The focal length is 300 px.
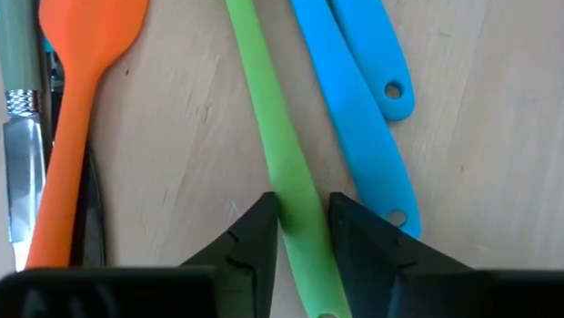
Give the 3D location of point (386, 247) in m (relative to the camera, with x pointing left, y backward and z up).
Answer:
(-0.024, -0.067, -0.020)

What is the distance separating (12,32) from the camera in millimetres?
112

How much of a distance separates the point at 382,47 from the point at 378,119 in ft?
0.094

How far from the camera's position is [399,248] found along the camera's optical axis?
6.7 centimetres

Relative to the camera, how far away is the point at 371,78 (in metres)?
0.114

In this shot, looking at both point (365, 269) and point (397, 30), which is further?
point (397, 30)

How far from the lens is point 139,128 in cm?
11.1

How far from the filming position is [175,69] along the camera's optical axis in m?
0.124

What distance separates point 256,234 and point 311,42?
8.0 centimetres

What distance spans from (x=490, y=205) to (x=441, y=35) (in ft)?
0.214

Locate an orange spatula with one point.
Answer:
(75,95)

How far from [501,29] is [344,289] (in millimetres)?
109

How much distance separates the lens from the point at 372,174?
0.110 meters

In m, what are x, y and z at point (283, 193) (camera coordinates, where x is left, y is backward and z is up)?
(0.000, -0.108, -0.013)

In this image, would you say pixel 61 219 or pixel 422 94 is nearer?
pixel 61 219

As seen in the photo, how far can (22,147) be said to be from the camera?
4.05 inches

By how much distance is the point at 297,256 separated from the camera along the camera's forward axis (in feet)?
0.348

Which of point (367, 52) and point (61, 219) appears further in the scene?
point (367, 52)
